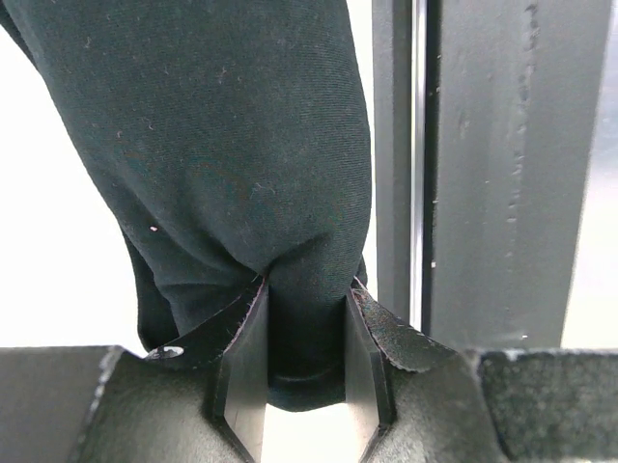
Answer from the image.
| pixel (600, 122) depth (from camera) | 24.9 centimetres |
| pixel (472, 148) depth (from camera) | 20.9 centimetres |
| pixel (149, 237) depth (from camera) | 13.9 centimetres |
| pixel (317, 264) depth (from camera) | 12.4 centimetres |
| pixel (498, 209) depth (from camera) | 22.8 centimetres |
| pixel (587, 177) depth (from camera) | 25.8 centimetres |
